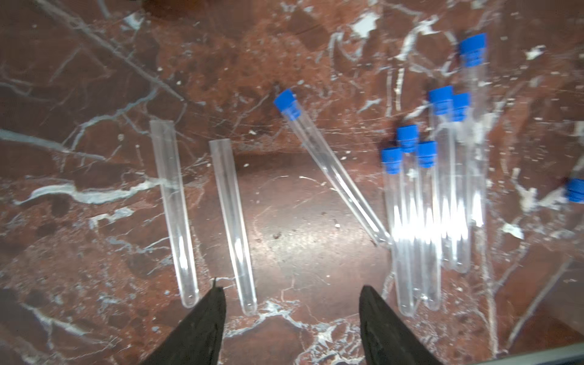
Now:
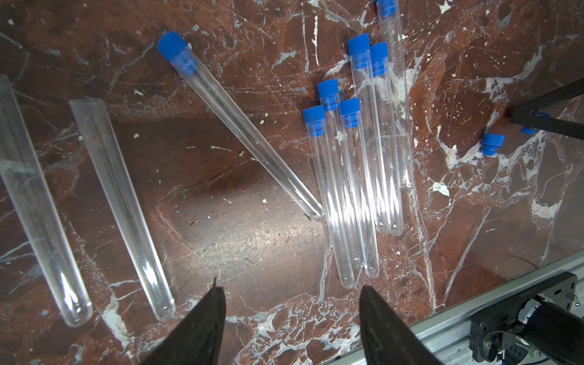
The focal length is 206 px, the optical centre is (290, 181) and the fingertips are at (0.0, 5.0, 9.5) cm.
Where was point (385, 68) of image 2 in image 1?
[465, 114]
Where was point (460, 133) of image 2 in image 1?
[540, 176]
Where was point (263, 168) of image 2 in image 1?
[340, 197]
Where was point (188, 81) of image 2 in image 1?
[290, 124]
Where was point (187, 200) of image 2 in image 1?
[276, 219]
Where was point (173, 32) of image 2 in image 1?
[288, 89]
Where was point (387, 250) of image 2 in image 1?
[448, 285]
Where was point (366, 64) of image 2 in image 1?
[447, 111]
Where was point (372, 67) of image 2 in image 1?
[453, 114]
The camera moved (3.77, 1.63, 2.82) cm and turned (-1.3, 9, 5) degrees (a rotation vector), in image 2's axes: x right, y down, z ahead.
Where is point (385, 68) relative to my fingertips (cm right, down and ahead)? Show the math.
In image 1: (465, 114)
Lens distortion: small, but non-square pixels can throw off triangulation
Depth ≈ 16.2 cm
Right of the camera ≈ 7.5 cm
Down from the camera ≈ -8.4 cm
From the fingertips = (right, down, depth) - fingertips = (7.5, -8.4, 16.2) - (0.0, 5.0, 9.5) = (7.5, -13.4, 6.7) cm
Would closing now pinch that exact spot? no
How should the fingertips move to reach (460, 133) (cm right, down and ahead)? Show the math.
In image 1: (540, 176)
Lens distortion: small, but non-square pixels can throw off triangulation
Depth ≈ 21.2 cm
Right of the camera ≈ 17.5 cm
Down from the camera ≈ -4.6 cm
From the fingertips = (right, down, depth) - fingertips = (17.5, -4.6, 21.2) - (0.0, 5.0, 9.5) = (17.5, -9.6, 11.7) cm
Would closing now pinch that exact spot? no
